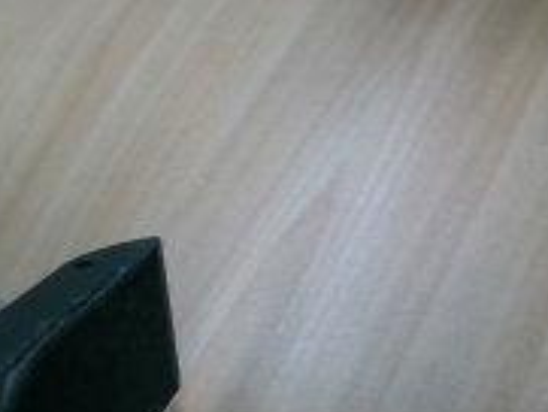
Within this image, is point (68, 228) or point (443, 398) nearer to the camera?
point (443, 398)

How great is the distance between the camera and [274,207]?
181 mm

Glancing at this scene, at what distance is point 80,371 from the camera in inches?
2.93

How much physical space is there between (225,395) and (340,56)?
0.102 meters

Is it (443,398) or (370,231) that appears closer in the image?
(443,398)

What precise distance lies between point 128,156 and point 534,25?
0.409ft

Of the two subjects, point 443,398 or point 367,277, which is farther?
point 367,277

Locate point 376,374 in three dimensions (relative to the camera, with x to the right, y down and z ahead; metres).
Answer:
(0.023, 0.038, 0.146)

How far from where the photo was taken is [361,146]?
0.587 feet

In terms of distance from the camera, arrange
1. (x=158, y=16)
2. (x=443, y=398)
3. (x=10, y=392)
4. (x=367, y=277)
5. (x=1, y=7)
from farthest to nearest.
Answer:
(x=1, y=7)
(x=158, y=16)
(x=367, y=277)
(x=443, y=398)
(x=10, y=392)

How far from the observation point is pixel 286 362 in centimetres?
15.7

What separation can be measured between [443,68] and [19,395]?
0.479ft

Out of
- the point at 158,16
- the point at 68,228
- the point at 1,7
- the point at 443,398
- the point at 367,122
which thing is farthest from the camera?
the point at 1,7

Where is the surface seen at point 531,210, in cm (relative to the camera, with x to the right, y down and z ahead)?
(6.1, 0.1, 14.9)

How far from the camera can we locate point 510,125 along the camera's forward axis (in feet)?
0.535

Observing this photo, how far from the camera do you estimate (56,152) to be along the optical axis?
226 mm

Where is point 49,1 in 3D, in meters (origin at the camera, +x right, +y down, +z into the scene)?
(-0.079, -0.074, 0.270)

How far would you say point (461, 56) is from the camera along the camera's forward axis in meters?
0.180

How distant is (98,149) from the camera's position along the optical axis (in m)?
0.220

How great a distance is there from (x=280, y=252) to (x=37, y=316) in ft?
0.332

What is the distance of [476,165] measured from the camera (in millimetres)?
161

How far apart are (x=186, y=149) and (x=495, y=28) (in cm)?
9.6

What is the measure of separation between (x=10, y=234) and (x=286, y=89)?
0.305 feet
